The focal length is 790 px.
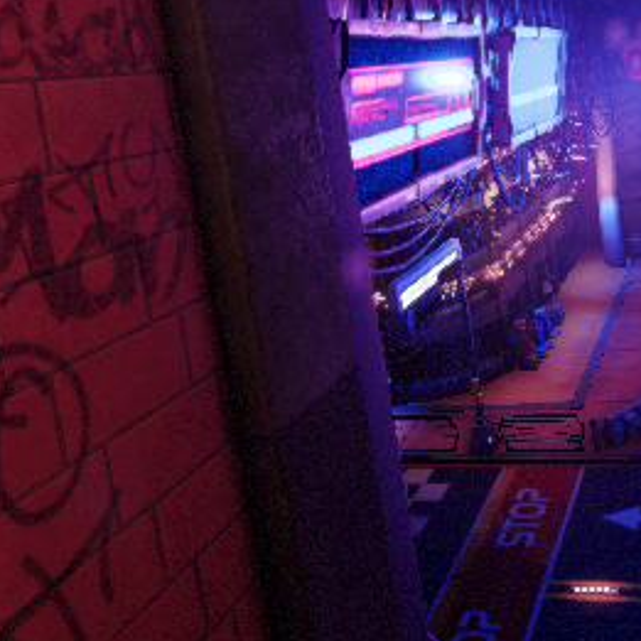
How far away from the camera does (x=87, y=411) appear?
4.83m

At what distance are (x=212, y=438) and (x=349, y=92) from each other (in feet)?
22.7

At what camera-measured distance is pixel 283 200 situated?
5.84 metres

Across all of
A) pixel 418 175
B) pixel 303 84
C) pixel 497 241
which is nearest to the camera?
pixel 303 84

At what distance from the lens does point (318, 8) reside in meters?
8.57

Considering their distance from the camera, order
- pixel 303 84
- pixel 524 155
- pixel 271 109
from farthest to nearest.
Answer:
pixel 524 155
pixel 303 84
pixel 271 109

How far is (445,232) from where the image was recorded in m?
31.5

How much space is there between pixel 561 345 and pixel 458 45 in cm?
2248

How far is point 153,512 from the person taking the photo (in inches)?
209

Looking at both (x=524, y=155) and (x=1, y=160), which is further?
(x=524, y=155)

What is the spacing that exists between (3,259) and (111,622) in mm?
2064

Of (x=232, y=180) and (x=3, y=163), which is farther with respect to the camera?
(x=232, y=180)

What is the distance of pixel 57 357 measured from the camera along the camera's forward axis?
4.65 meters

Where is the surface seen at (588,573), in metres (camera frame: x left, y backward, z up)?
(-6.82, -20.68, -6.20)

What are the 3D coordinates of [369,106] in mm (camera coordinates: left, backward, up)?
(-726, -11902, 3290)

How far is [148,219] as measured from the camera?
5.16m

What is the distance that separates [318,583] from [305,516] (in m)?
0.50

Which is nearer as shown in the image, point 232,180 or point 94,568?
point 94,568

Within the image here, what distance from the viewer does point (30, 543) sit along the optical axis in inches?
180

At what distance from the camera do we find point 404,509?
33.9 feet

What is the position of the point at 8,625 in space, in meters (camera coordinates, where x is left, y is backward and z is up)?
(1.35, -4.51, -1.31)

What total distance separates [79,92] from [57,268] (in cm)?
98

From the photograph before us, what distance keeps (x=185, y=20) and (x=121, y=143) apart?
2.99 ft
